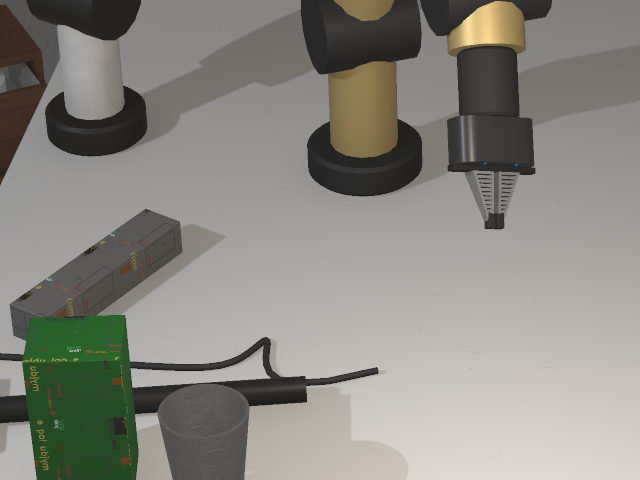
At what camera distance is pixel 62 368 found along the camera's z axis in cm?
213.4

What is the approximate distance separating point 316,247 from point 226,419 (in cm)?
40.6

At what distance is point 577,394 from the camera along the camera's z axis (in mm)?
2323

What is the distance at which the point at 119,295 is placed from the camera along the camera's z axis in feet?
8.15

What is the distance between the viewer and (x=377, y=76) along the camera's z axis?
101.82 inches

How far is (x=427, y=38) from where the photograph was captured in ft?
9.61

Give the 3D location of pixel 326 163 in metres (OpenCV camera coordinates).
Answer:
(0.007, -0.081, 2.631)

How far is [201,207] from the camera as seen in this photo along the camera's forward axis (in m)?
2.63

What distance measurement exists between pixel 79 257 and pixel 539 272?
464mm

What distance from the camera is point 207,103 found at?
2.82 metres

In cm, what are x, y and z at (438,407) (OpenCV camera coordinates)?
(11.1, 15.7, 231.4)

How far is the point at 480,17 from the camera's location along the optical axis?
7.448 ft

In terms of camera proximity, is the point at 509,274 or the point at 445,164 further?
the point at 445,164

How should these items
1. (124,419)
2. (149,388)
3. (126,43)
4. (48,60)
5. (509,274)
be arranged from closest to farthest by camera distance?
(124,419)
(149,388)
(509,274)
(126,43)
(48,60)

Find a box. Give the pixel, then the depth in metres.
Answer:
(102, 271), 2.460 metres

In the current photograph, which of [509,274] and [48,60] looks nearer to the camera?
[509,274]

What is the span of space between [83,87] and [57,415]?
630 millimetres

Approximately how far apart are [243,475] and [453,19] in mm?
462
